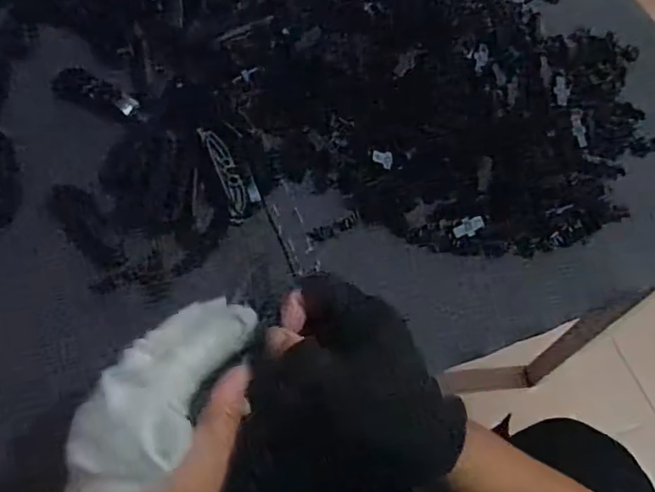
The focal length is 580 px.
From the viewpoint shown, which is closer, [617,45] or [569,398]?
[617,45]

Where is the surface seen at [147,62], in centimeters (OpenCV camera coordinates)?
(-15.1, -15.4, 49.1)

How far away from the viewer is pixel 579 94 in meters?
0.465

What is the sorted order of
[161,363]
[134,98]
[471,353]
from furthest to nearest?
1. [134,98]
2. [471,353]
3. [161,363]

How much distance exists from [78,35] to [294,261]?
28.6 centimetres

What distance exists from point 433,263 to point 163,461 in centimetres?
23.7

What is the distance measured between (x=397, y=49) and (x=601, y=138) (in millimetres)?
184

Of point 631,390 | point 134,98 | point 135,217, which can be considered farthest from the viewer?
point 631,390

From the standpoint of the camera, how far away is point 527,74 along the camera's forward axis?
454 millimetres

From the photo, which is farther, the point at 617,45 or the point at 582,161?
the point at 617,45

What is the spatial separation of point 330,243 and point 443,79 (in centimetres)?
15.5

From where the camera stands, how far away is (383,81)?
45.0 cm

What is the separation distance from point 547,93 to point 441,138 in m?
0.098

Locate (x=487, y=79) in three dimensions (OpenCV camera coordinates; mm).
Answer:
(124, -129, 444)

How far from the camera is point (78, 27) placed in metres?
0.512

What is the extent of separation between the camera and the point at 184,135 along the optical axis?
18.06 inches

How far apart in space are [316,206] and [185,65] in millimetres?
168

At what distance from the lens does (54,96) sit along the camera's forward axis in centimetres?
48.2

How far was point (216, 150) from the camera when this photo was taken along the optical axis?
1.426 ft

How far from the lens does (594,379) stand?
3.140ft

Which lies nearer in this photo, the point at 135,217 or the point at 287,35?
the point at 135,217

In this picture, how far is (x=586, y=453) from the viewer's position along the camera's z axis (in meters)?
0.477

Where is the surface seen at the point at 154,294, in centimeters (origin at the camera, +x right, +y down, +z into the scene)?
(-12.1, 3.4, 41.2)
